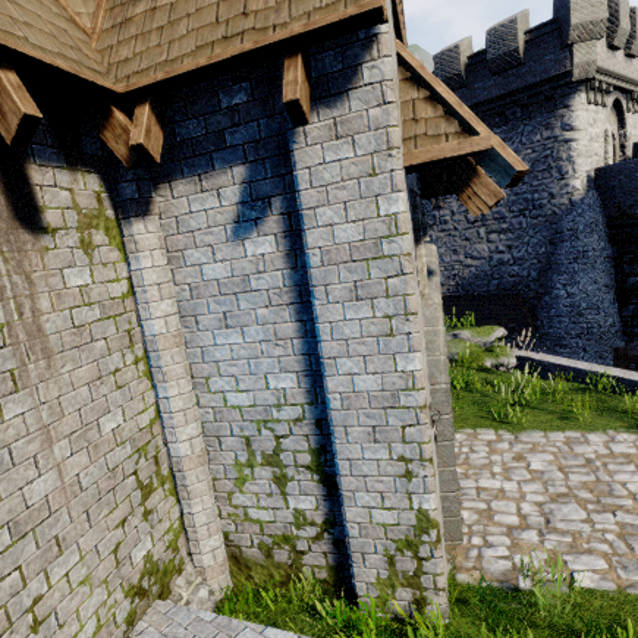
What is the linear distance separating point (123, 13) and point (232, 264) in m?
2.90

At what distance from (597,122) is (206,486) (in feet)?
80.5

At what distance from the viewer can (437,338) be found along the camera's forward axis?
19.9 feet

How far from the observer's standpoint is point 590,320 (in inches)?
866

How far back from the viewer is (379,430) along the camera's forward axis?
4838mm

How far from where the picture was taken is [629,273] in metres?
23.0

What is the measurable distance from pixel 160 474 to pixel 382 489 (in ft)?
8.36

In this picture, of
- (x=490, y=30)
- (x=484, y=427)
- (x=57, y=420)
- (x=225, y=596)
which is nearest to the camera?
(x=57, y=420)

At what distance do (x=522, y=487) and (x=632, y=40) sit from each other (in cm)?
2415

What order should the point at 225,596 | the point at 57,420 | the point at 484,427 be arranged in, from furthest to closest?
the point at 484,427 → the point at 225,596 → the point at 57,420

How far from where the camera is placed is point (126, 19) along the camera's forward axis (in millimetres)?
4948

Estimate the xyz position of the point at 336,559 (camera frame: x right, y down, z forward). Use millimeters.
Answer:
(187, 2859, 5474)

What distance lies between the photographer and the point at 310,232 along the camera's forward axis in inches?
182

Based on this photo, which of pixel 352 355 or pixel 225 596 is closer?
pixel 352 355

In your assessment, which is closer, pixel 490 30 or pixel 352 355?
pixel 352 355

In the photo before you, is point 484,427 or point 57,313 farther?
point 484,427

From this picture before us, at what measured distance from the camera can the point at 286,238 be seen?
193 inches

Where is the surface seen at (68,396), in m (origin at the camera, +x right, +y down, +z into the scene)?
(-2.32, 0.72, 4.05)

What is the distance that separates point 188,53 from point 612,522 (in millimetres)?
7595

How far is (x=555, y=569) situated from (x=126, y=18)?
7891 millimetres

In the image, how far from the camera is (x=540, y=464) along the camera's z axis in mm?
8303

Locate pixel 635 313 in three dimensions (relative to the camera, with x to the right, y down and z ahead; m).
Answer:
(14.10, -0.17, 23.08)

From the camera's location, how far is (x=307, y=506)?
5432 mm
